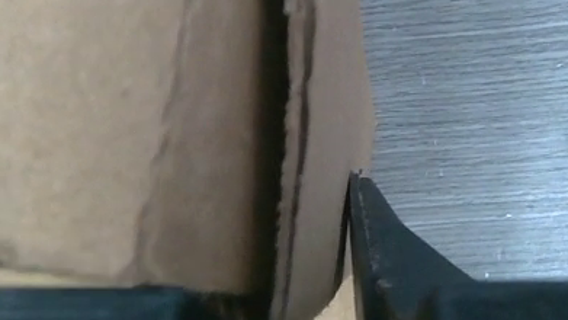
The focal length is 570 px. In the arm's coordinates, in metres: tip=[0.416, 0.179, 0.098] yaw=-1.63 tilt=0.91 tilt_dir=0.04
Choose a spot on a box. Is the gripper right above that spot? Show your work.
Box: pixel (128, 99)
Spot straight below the gripper: (358, 168)
Offset right in the picture ≈ -0.006 m
Offset up in the picture ≈ 0.017 m
Picture right, in the arm's axes = (cos(yaw), sin(yaw)) = (cos(-1.63), sin(-1.63)) = (-0.059, -0.998)
Picture up, in the arm's axes = (-sin(yaw), cos(yaw)) = (0.998, -0.059)
Move = offset right × picture right + offset up × picture up = -0.006 × (-0.059, -0.998) + 0.017 × (0.998, -0.059) = (0.017, 0.005) m
Goal = tip + move = (0.416, 0.179) + (0.017, 0.005) = (0.433, 0.184) m
Distance to move = √(0.017² + 0.005²) = 0.018 m
Lined up (within 0.02 m)? 0.018 < 0.02, so yes
